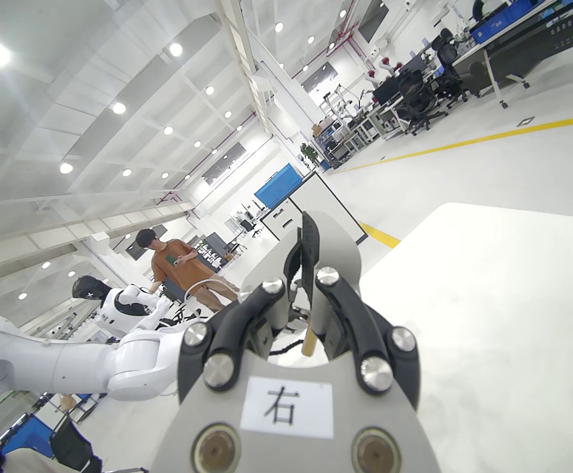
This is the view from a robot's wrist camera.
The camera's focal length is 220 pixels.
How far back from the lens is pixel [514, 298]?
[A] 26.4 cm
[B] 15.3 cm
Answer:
A
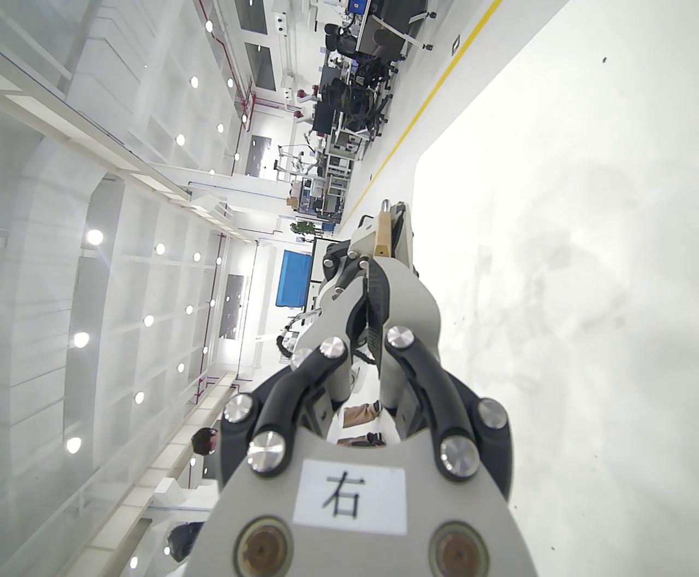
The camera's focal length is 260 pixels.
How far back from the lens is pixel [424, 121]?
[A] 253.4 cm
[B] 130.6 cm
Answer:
A
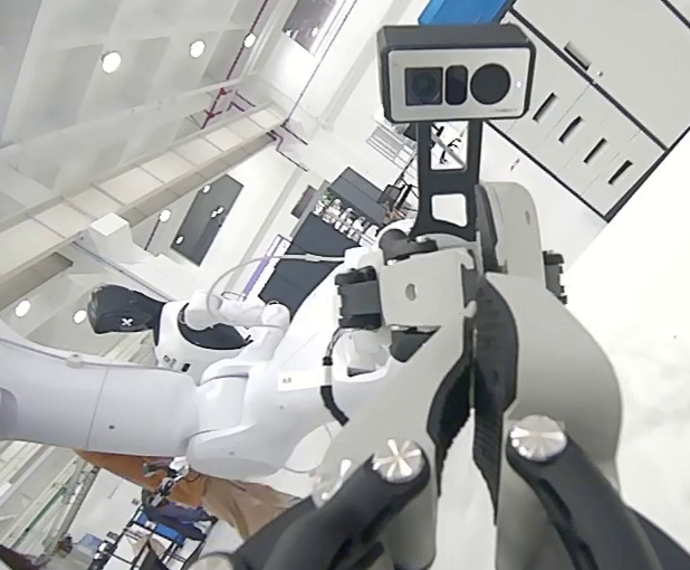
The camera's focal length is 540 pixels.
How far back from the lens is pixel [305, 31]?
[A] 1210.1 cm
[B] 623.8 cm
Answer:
B
